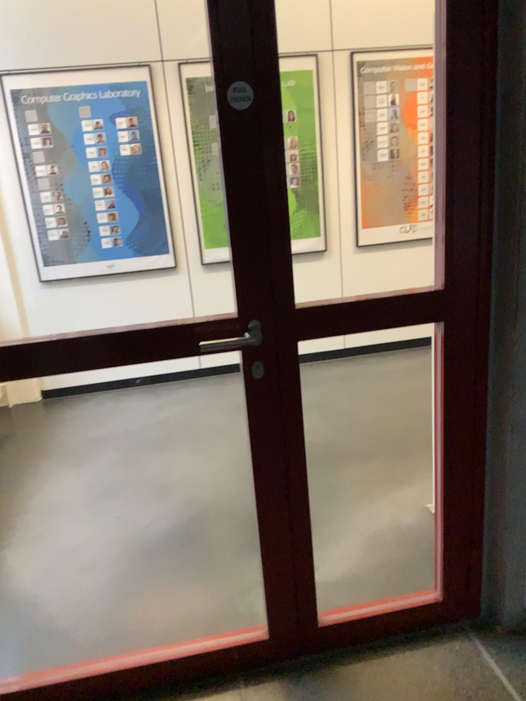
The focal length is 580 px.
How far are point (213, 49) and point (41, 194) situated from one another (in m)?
2.83

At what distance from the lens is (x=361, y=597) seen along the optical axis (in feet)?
6.57

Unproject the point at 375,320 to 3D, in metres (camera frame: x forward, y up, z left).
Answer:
(1.53, 0.06, -0.30)

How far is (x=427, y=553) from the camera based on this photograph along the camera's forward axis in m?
2.18

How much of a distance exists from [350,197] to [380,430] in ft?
5.79

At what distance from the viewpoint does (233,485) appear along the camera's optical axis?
9.36 ft

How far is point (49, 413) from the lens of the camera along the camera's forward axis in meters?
3.94

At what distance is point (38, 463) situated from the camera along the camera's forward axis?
3211 millimetres

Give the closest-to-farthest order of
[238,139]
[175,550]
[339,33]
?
[238,139] < [175,550] < [339,33]

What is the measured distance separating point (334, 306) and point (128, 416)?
2567 mm

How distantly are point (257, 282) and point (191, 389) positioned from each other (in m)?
2.83

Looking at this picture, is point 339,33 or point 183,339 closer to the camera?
point 183,339

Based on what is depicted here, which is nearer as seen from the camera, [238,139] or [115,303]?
[238,139]

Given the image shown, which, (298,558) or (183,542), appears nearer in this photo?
(298,558)

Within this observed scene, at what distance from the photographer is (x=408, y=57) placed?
12.9 feet

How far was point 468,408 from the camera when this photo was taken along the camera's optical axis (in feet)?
5.44

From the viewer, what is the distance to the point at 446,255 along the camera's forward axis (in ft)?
5.07

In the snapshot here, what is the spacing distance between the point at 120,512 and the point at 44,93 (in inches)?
104

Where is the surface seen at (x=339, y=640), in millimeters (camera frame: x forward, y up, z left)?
(1783, -920, -240)

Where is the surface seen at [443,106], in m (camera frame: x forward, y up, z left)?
(1.41, 0.57, -0.44)

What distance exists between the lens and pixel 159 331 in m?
1.44

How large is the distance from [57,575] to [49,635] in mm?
321

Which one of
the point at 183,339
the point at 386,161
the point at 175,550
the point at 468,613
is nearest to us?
the point at 183,339
